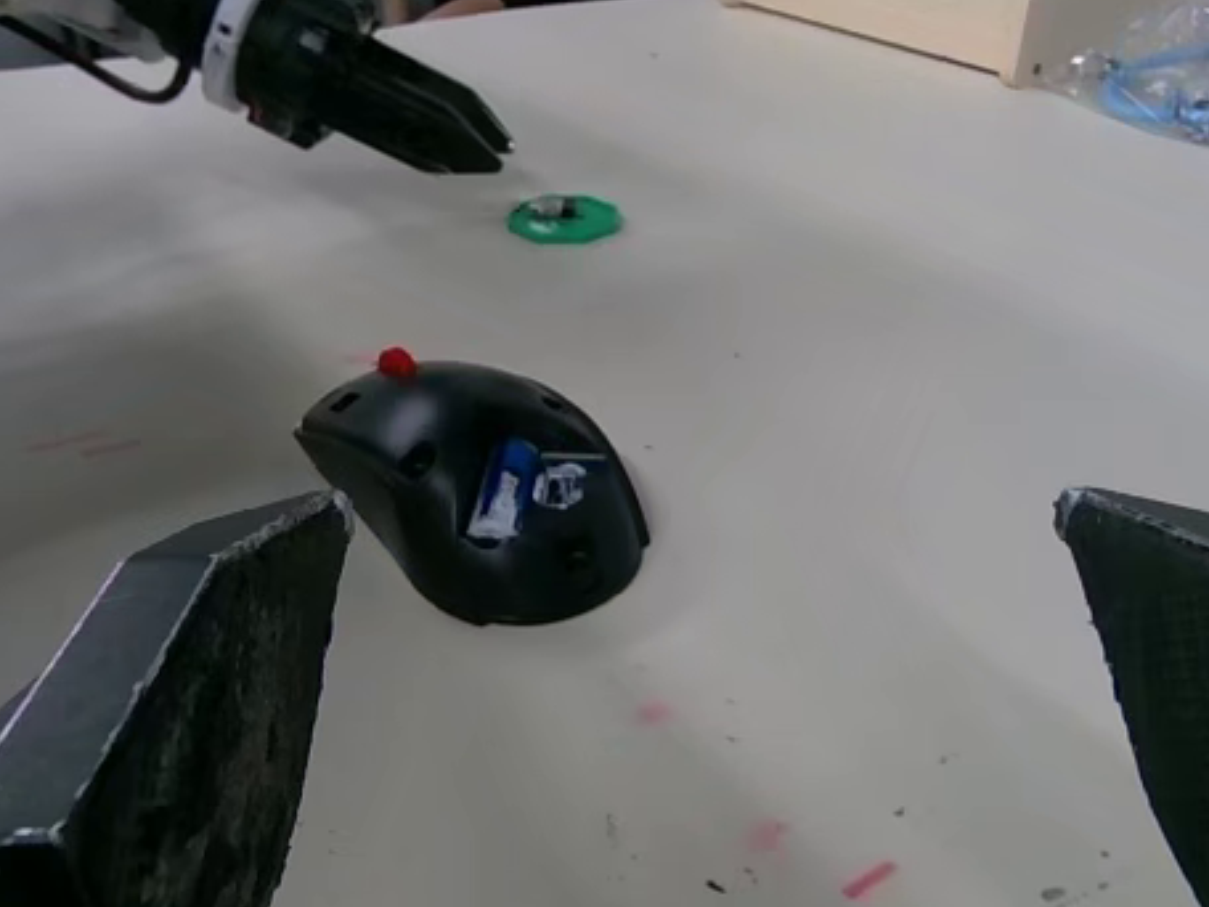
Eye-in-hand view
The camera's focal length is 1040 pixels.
I need the width of the mouse.
(1) 9 cm (2) 6 cm
Answer:
2
The mouse — depth?
(1) 40 cm (2) 24 cm
Answer:
2
